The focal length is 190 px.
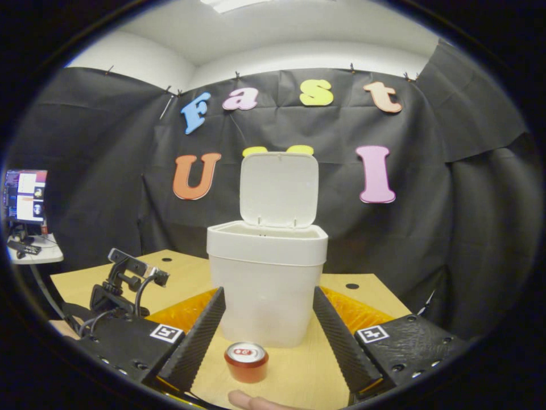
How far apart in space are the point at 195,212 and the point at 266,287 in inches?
30.53

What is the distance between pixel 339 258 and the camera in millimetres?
749

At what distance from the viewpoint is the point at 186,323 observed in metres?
0.078

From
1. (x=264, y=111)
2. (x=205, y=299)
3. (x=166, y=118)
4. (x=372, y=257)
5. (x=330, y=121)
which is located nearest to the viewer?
(x=205, y=299)

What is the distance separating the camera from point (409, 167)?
0.648m

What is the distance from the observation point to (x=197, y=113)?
38.93 inches

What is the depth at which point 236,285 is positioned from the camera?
259 millimetres

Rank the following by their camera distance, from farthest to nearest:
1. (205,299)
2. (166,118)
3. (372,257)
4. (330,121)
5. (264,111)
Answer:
1. (166,118)
2. (264,111)
3. (330,121)
4. (372,257)
5. (205,299)

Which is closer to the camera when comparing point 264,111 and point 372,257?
point 372,257

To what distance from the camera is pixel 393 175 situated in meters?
0.674

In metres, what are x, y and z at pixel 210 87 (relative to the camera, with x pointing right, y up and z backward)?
(-0.450, 0.982, -1.000)

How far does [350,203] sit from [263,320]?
0.643 metres

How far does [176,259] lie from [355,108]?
1293 millimetres

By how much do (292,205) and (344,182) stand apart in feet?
1.436

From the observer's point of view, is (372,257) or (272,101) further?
(272,101)

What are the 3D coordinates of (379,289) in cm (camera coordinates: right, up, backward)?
(40.6, -36.0, -53.2)

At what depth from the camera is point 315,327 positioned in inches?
14.12

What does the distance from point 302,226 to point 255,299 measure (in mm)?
228

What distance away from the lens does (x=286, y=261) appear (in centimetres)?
25.0

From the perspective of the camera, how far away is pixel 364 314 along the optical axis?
0.280 ft

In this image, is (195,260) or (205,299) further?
(195,260)

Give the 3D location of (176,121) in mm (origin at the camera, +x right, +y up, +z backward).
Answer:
(-683, 682, -1032)

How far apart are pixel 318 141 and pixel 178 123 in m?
0.949
